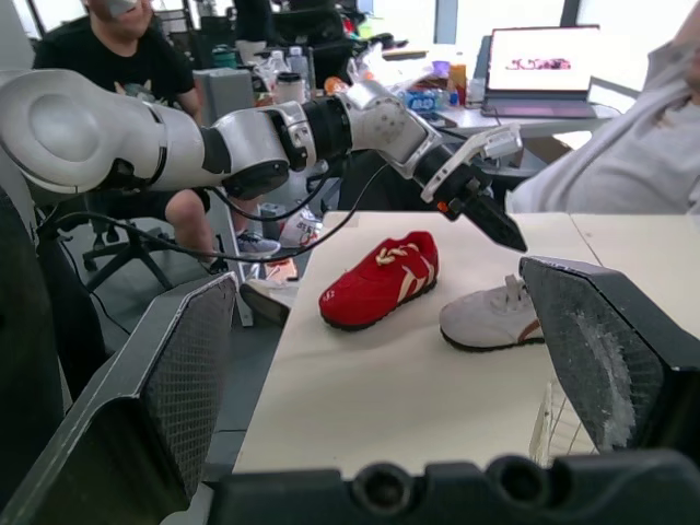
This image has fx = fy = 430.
Comparing how far pixel [314, 244] and pixel [677, 426] are from the camera, the nearer is pixel [677, 426].
Comparing how far pixel [327, 366] and pixel [524, 46] are from the camera, the nearer is pixel [327, 366].
Comparing how far pixel [454, 281] and pixel [537, 50] are from the camera, the nearer is pixel [454, 281].
The real-world distance between pixel [314, 244] and pixel [39, 153] is approximately 38.1 cm.
From where the picture was taken, pixel [39, 153] is about 26.1 cm away.
Measured point to point, pixel [327, 366] and pixel [454, 281] are 20.5 cm apart.
A straight line from pixel [537, 50] to pixel [524, 46] would be 4.5 cm long.
